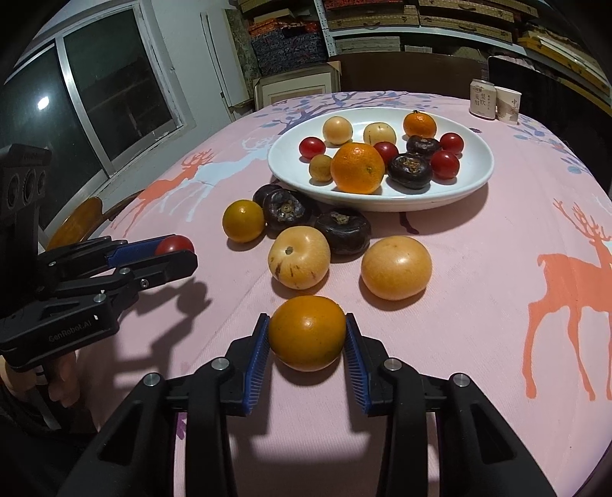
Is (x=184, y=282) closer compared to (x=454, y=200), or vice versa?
(x=454, y=200)

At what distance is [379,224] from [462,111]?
47.8 centimetres

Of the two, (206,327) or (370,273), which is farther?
(206,327)

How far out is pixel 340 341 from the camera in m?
0.103

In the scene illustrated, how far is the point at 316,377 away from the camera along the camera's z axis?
0.384 feet

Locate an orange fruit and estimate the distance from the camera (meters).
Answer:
(307, 333), 0.098 meters

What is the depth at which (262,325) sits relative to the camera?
0.357 feet

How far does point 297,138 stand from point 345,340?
275 millimetres

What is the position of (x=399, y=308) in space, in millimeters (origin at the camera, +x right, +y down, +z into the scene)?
(56, 29, 134)

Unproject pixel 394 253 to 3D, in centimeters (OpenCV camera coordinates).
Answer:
(4.9, -0.4, 12.8)

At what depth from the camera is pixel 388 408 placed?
6.1 cm

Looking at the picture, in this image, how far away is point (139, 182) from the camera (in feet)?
3.262

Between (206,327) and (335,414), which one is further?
(206,327)

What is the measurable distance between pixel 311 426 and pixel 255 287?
103 mm

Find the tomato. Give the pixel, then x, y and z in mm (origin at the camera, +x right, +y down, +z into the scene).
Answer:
(174,244), at (-88, -11, 138)

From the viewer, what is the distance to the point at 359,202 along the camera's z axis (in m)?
0.162

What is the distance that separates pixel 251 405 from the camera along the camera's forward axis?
67 millimetres

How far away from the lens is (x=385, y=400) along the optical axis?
6.2 centimetres

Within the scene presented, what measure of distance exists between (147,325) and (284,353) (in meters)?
0.140
